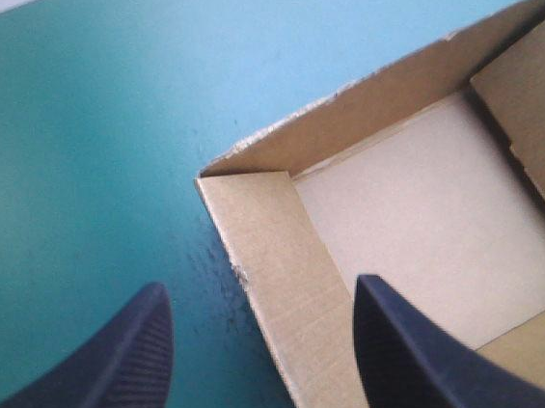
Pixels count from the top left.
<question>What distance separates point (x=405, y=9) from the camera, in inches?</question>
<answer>17.0 in from the camera.</answer>
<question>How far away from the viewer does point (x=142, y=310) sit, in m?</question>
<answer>About 0.099 m.</answer>
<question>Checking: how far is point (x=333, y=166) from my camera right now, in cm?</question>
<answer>40.0 cm, roughly.</answer>
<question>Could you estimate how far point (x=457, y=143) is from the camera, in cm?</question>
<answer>Close to 40.1 cm.</answer>
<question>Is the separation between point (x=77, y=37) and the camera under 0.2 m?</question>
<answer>No</answer>
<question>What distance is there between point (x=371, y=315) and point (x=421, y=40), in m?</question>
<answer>roughly 0.377 m</answer>
